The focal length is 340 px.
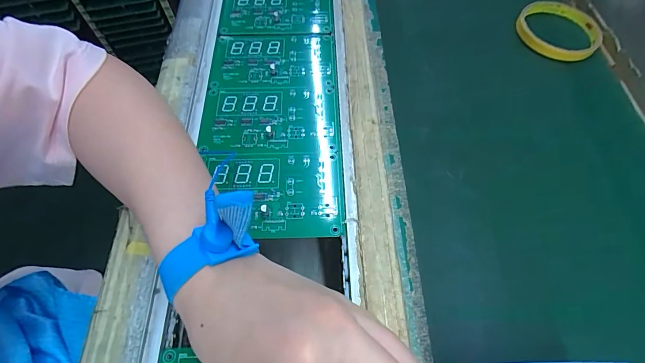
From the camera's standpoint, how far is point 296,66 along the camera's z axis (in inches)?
14.16

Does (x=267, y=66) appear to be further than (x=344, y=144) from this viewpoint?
Yes

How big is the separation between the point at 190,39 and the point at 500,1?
352 mm

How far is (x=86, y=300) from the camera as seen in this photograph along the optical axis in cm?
32.4

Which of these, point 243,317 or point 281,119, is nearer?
point 243,317

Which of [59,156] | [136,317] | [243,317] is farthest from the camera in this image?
[59,156]

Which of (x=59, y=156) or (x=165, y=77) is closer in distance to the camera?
(x=59, y=156)

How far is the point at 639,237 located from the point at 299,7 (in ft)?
1.32

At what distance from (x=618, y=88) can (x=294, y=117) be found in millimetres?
318

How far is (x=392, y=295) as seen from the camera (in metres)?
0.24

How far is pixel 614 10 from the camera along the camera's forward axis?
35.2 cm

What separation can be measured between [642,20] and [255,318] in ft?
1.37

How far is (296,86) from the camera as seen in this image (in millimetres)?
348

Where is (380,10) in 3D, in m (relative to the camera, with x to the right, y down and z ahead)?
(0.065, -0.193, 0.387)

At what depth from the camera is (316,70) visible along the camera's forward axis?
0.36 m

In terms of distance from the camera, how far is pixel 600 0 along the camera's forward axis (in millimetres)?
364

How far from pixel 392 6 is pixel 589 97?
0.22m

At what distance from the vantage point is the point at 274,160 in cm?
30.1

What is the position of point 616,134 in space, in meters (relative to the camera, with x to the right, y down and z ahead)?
(0.265, -0.042, 0.310)

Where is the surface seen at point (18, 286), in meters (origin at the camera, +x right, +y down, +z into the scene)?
(-0.324, 0.112, 0.366)

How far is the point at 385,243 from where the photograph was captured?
0.833ft

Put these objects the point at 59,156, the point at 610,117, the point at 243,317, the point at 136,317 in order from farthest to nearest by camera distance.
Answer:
the point at 610,117
the point at 59,156
the point at 136,317
the point at 243,317

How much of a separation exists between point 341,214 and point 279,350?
149 mm
